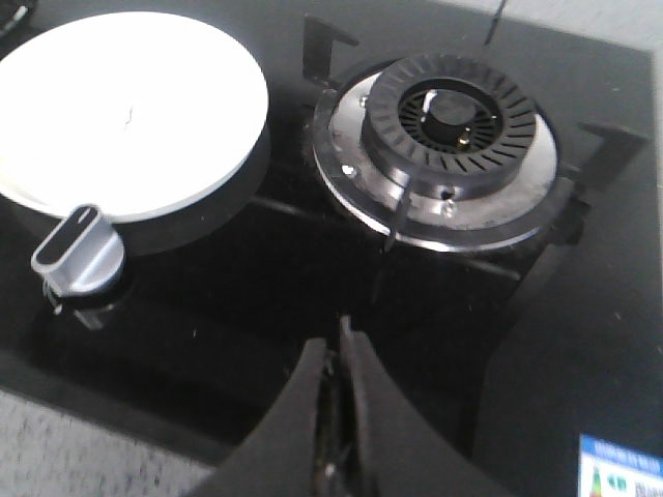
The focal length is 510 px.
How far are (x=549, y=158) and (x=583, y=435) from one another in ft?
0.587

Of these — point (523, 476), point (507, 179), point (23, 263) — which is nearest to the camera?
point (523, 476)

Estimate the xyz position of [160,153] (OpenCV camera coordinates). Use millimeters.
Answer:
(-109, -54, 332)

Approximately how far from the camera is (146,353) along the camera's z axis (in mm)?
265

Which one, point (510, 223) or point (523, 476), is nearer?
point (523, 476)

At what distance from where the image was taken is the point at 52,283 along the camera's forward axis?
25.5cm

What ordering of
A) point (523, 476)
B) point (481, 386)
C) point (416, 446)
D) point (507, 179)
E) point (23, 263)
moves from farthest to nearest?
point (507, 179), point (23, 263), point (481, 386), point (523, 476), point (416, 446)

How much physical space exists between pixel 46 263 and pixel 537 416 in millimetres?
253

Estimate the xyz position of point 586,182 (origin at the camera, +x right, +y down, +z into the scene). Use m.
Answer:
(0.166, -0.034, 0.329)

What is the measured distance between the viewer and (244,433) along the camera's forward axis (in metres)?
0.247

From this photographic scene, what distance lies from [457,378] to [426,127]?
158mm

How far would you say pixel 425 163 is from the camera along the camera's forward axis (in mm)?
307

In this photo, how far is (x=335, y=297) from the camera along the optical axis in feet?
0.948

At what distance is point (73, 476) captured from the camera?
0.235m

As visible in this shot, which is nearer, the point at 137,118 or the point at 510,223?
the point at 510,223

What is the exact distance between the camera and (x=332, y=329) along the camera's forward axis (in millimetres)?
278

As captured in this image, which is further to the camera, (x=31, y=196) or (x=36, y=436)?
(x=31, y=196)

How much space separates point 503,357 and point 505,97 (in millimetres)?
174

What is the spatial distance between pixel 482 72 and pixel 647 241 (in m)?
0.153

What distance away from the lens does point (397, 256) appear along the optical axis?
12.08 inches

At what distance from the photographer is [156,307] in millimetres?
279

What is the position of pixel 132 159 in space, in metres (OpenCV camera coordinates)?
(-0.125, -0.049, 0.327)

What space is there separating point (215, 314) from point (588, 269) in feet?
0.728
